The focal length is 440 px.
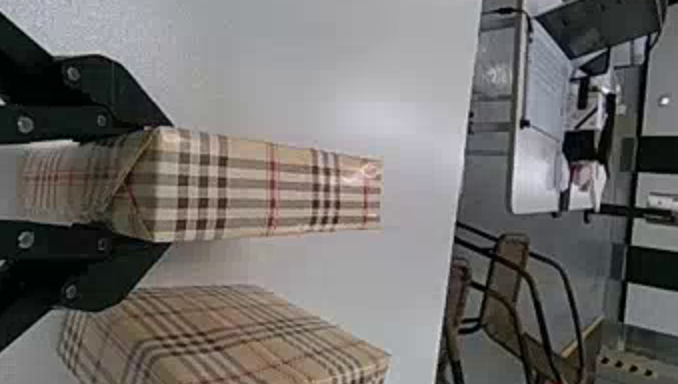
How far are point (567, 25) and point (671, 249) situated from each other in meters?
9.239

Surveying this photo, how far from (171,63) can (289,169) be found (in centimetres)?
11.7

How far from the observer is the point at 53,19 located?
0.181m

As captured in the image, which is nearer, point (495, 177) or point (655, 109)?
point (495, 177)

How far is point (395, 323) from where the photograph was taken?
41.2cm

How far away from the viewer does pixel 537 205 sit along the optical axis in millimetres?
1119

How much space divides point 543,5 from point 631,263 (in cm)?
932.2

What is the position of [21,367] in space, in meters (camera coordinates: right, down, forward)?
(-0.132, 0.073, 0.184)

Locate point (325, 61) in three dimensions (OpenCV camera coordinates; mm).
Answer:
(-10, -94, 310)

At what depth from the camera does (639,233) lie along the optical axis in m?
8.392

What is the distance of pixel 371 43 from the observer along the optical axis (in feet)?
1.150

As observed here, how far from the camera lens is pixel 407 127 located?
0.401 metres

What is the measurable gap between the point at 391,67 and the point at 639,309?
10.134m

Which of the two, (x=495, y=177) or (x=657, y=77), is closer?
(x=495, y=177)

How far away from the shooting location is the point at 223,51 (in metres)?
0.246

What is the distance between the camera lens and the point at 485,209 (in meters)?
2.836

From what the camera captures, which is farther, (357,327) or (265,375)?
(357,327)

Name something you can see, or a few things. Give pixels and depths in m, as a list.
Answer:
- plaid box [267, 187]: 0.142 m
